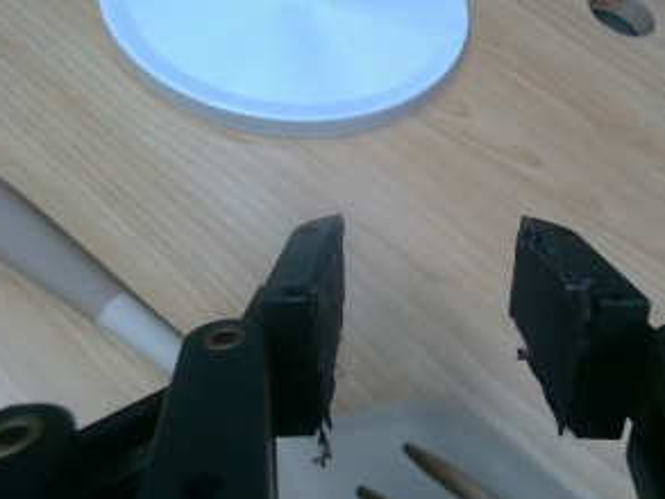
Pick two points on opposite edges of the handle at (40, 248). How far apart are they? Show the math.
Real span ≈ 2.3 cm
Opposite edges: (23, 274), (56, 225)
Apparent span = √((56 − 23)² + (274 − 225)²) = 59 px
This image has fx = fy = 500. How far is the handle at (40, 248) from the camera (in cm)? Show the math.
Distance = focal length × real span / apparent span = 500 × 2.3 / 59 = 19.5 cm
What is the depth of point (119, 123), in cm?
23.5
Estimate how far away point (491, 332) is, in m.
0.216
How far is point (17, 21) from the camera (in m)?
0.253
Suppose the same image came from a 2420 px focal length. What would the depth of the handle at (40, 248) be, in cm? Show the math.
Distance = focal length × real span / apparent span = 2420 × 2.3 / 59 = 94.3 cm
